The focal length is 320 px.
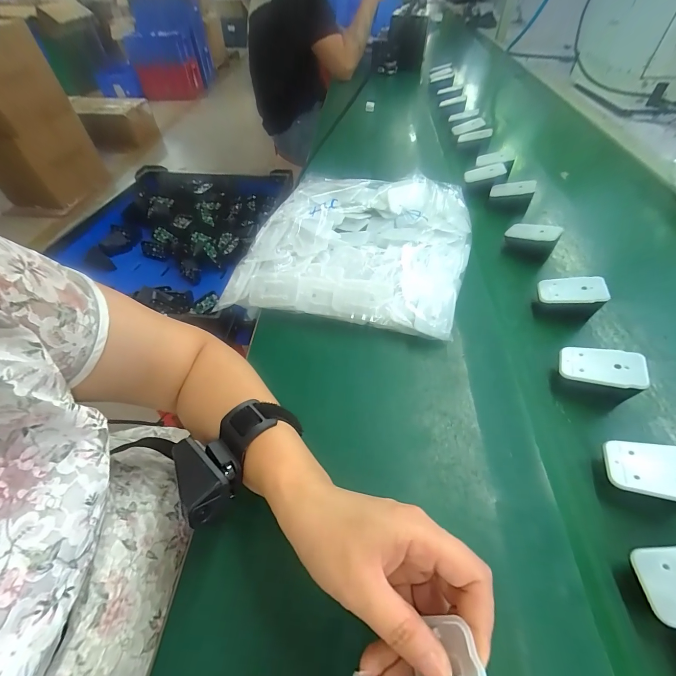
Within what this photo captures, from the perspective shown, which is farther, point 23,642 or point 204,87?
point 204,87

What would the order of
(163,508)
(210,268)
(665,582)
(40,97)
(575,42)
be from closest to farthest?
(665,582)
(163,508)
(210,268)
(575,42)
(40,97)

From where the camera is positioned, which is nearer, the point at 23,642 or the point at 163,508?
the point at 23,642

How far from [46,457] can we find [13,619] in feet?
0.253

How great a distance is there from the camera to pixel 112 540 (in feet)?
0.886

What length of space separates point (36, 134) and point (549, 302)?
210.3 cm

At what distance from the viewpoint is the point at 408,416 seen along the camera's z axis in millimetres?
323

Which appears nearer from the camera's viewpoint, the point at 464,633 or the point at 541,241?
the point at 464,633

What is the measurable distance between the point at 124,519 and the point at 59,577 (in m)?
0.111

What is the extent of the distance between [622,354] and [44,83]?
2.136m

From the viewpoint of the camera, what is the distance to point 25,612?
16.9cm

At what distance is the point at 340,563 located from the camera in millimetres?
169

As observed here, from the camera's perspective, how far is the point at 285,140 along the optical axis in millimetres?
1167

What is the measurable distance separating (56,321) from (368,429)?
10.21 inches

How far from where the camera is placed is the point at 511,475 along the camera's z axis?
0.920 feet

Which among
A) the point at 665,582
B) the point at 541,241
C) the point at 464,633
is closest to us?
the point at 464,633

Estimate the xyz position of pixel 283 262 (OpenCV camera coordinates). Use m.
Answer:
(-0.070, -0.097, 0.417)

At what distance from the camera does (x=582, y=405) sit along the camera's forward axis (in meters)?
0.332

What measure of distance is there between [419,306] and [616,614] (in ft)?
0.945

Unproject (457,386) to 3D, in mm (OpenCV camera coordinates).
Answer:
(124, 51, 337)

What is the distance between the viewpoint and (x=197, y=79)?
2154 mm

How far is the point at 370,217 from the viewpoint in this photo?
512mm

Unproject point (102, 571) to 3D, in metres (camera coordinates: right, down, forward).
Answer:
(-0.183, 0.182, 0.252)
